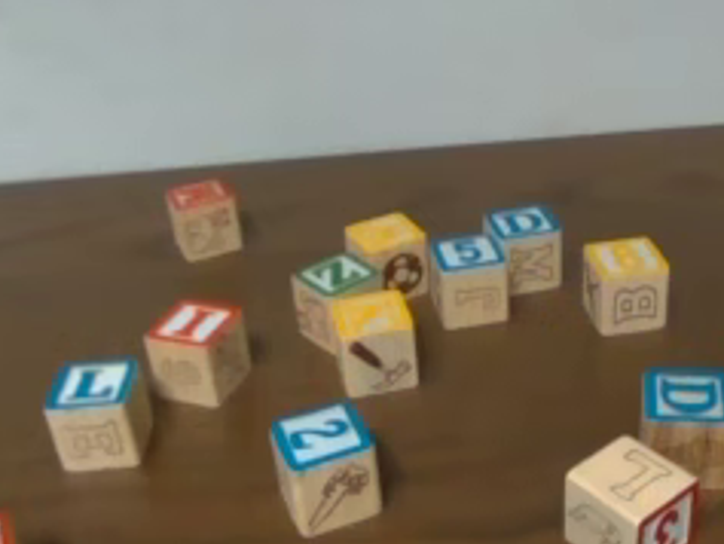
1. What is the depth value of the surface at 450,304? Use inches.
That's 17.7in.
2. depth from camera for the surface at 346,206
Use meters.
Roughly 0.581m.
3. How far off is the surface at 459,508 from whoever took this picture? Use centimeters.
The depth is 35.3cm.
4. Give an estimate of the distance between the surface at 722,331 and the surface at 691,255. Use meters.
Just about 0.070m.
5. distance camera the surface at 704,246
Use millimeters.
Looks like 501mm.
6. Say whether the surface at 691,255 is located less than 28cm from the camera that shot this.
nope
